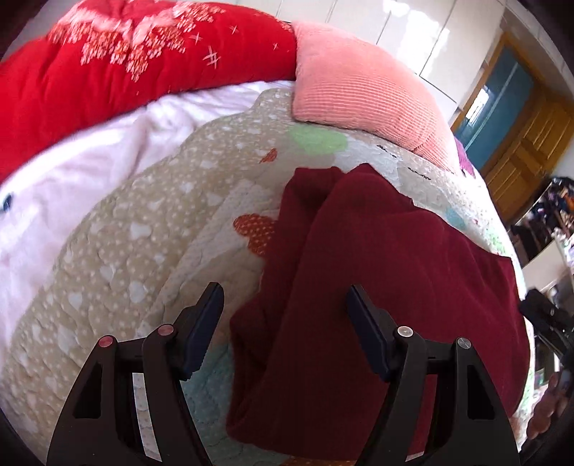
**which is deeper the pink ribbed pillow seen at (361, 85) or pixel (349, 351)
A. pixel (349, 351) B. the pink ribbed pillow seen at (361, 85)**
B

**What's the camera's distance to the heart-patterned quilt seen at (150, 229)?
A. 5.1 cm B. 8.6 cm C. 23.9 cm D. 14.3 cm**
D

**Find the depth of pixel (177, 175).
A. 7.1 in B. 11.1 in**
A

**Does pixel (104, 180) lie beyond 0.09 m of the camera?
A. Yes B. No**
A

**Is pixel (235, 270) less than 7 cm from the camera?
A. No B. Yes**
A

